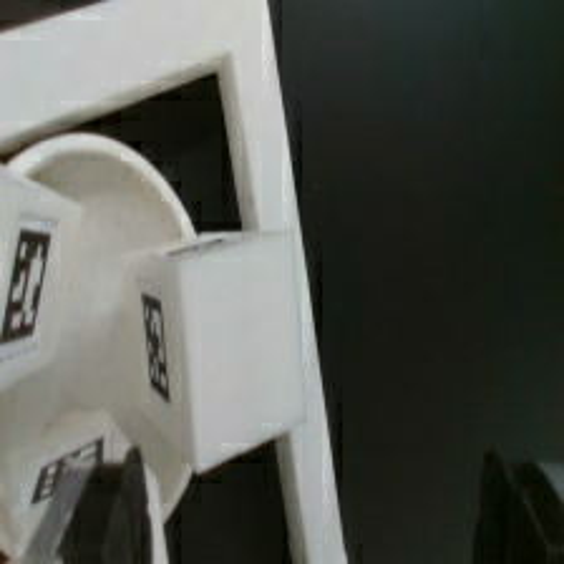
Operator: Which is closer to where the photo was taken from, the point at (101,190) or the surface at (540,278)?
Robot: the point at (101,190)
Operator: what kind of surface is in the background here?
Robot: it's a plain, dark, nearly black surface.
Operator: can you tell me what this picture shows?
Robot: a close view of white blocky pieces with black and white square-patterned tags, next to a white rounded part and a white frame, with dark gripper fingers at the bottom edge.
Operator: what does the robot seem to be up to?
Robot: it looks like it's handling or assembling some white tagged parts, though the exact step isn't clear.
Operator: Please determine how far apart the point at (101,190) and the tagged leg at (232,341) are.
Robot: about 3.6 inches
